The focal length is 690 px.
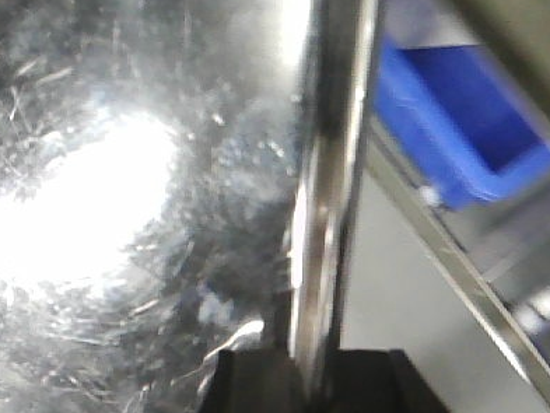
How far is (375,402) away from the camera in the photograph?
9.6 centimetres

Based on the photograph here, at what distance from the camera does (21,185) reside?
0.484 feet

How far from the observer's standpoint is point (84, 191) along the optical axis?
0.478 feet

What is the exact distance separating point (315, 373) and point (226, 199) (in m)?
0.047

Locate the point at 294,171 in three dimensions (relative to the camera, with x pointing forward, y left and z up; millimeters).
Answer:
(139, -4, 7)

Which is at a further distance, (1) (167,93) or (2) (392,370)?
(1) (167,93)

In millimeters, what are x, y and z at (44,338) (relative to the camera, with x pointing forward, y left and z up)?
(155, 51, -29)

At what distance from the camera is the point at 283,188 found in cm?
14.1

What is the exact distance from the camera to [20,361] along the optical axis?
158 mm

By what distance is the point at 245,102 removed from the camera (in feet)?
0.443

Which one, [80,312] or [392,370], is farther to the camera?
[80,312]

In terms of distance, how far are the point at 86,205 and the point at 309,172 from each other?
4.8 centimetres

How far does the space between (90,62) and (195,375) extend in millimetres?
72

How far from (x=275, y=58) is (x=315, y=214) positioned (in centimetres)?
3.2

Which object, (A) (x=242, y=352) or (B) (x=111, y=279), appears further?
(B) (x=111, y=279)

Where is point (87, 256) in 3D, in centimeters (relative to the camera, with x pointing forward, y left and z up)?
(14.9, 4.0, -1.1)

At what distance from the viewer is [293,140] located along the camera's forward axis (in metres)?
0.137

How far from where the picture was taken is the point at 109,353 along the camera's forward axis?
15.5cm

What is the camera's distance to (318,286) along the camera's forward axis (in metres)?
0.128

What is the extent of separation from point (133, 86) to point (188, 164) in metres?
0.019
